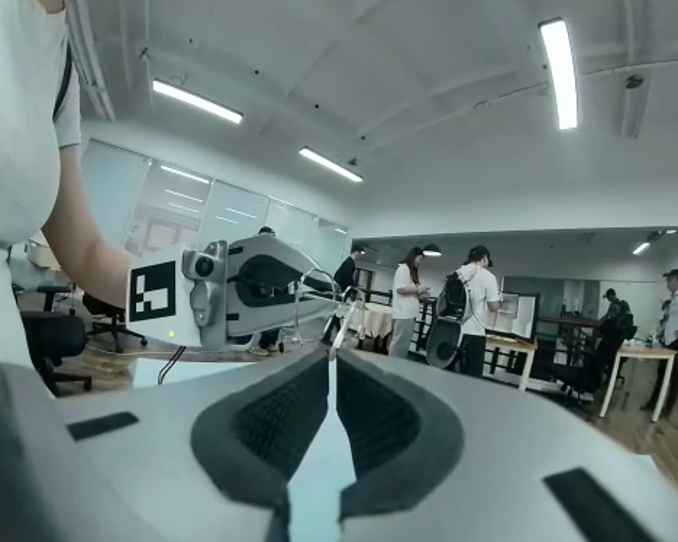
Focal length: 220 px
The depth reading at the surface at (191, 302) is 0.18 metres.
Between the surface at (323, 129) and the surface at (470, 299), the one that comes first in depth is the surface at (470, 299).
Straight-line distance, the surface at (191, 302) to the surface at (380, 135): 4.07 metres.
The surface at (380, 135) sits 3.36 metres from the camera.
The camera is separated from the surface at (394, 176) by 4.32 metres.
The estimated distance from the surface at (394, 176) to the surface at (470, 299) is 3.34 metres.
